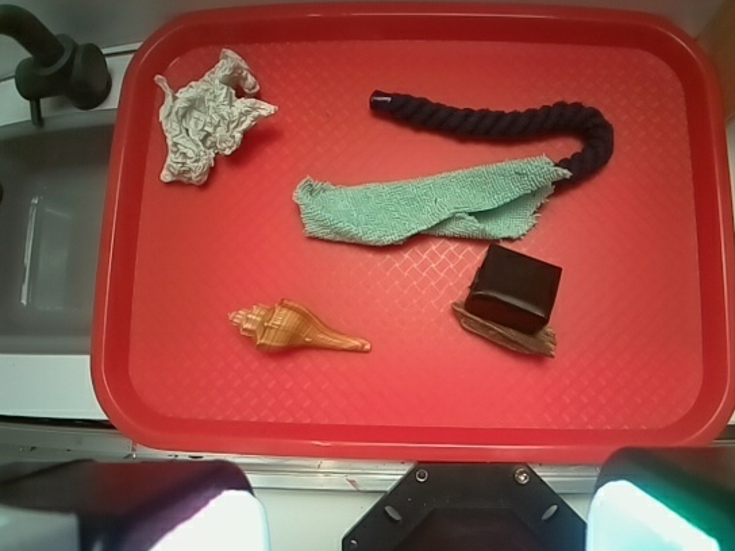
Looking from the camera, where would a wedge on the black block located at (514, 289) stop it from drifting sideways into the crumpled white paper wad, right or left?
left
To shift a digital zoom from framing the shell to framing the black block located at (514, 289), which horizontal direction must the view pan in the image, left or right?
right
